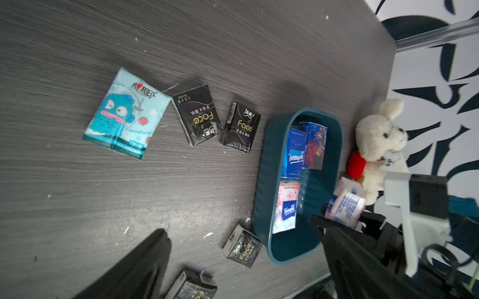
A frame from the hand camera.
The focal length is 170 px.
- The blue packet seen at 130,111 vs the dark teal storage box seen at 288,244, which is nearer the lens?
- The blue packet.
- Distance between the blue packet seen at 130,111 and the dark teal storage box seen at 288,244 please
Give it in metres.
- 0.319 m.
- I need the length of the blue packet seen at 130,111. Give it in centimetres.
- 7.2 cm.
